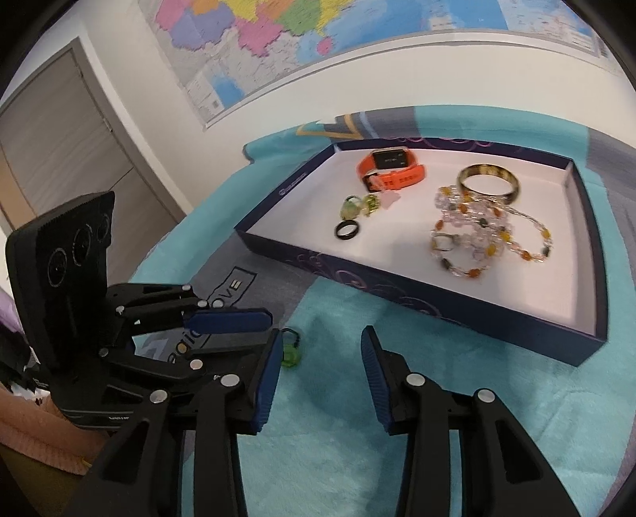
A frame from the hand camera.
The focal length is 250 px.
lens-to-point (x=299, y=327) distance (cm) = 16.4
point (x=171, y=384) compared to point (x=266, y=206), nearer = point (x=171, y=384)
spatial distance point (x=334, y=436) to point (x=451, y=411) (cm) = 7.0
estimated depth of point (x=300, y=211) (cm) = 26.3
